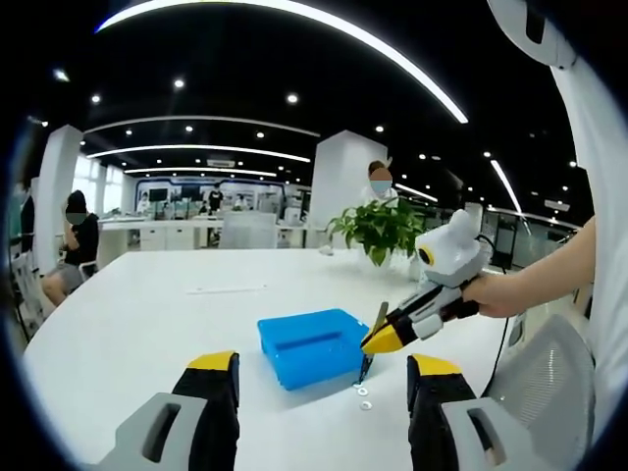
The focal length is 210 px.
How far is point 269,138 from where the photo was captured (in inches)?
154.90

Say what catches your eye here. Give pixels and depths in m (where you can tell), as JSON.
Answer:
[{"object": "seated person", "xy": [74, 250]}, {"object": "leafy green plant", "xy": [378, 230], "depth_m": 0.708}, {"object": "white pillar", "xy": [339, 181], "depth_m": 3.253}]

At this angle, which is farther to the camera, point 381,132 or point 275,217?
point 381,132

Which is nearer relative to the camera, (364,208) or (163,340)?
(163,340)

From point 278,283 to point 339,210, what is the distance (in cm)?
276.6

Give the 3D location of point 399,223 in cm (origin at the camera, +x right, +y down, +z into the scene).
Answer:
(27.7, -12.3, 73.5)

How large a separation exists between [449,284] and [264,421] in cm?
26.7

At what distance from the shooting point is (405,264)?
115.9cm

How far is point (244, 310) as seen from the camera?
445 millimetres

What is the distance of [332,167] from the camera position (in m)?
3.400

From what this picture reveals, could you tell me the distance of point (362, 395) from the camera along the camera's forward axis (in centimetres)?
23.7

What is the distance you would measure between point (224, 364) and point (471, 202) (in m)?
6.505

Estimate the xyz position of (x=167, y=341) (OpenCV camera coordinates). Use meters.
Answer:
(-0.282, 0.152, 0.265)

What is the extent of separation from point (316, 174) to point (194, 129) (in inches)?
106.63

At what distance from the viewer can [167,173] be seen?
387.9 cm

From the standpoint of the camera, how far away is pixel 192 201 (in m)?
4.203

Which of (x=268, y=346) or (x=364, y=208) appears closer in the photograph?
(x=268, y=346)

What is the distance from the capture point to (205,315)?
388mm
